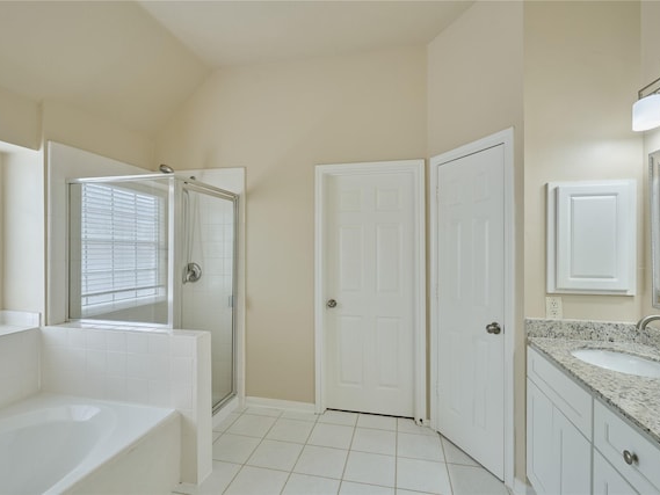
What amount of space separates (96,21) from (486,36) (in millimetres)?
2413

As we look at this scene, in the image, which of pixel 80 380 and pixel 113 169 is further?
pixel 113 169

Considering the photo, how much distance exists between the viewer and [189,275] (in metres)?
2.38

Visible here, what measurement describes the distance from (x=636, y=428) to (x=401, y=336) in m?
1.76

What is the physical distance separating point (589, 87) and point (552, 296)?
3.77 feet

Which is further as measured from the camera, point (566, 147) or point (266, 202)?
point (266, 202)

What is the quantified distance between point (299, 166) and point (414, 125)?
3.19 feet

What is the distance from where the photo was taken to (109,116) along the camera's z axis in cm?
260

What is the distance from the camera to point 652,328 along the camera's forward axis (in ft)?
5.65

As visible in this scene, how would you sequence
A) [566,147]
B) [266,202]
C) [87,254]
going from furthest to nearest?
[266,202] > [87,254] > [566,147]

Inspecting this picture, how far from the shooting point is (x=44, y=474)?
1728mm

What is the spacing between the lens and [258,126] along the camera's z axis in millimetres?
2922

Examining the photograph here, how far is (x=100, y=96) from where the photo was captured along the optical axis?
2.42 meters

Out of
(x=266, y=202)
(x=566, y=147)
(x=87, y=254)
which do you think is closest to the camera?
(x=566, y=147)

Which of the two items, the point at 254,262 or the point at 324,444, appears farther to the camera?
the point at 254,262

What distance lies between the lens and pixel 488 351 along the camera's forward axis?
6.97 ft

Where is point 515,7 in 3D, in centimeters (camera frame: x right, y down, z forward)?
(105, -136, 193)

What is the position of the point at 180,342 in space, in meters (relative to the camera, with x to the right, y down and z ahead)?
(-0.87, 0.55, 1.94)

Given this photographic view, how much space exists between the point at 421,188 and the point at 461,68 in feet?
2.75

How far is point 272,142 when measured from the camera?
289 cm

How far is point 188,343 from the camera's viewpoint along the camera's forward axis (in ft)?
6.31

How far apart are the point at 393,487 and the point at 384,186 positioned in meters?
2.05

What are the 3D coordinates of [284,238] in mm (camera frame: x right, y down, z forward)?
(-388, -79, 2866)
